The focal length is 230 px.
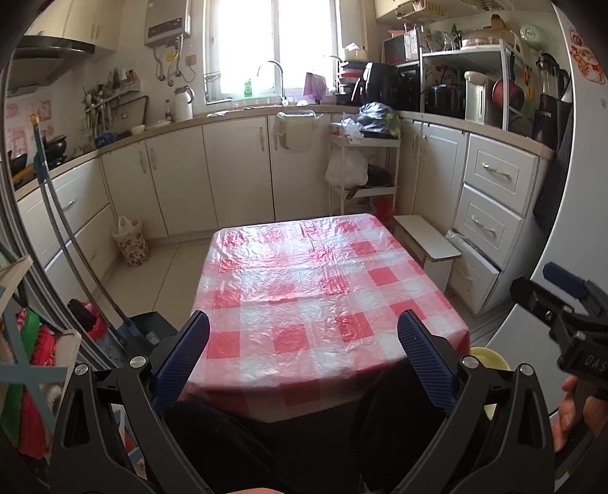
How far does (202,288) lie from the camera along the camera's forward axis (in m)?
0.47

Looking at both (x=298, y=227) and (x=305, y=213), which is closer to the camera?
(x=298, y=227)

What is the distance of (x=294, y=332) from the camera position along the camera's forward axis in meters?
0.37

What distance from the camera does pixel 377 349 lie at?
0.33 m

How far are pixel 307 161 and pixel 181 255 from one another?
3.153 feet

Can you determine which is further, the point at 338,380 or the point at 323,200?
the point at 323,200

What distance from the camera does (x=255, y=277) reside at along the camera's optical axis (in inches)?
19.69

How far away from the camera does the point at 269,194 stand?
1.38m

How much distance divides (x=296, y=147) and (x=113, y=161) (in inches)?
45.23

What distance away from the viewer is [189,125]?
106.9 centimetres

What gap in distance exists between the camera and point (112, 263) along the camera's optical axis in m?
1.14

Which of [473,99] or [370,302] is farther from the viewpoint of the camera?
[473,99]

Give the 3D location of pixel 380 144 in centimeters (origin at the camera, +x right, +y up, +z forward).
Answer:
(40.0, 52.4, 107.7)

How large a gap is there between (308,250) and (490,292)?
0.76 meters

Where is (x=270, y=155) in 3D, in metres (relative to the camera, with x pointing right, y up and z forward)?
(-0.180, 0.519, 1.258)

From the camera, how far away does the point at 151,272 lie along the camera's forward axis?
1190mm

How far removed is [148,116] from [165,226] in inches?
36.40

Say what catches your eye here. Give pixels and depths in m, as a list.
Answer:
- checked tablecloth (315, 289): 0.464 m
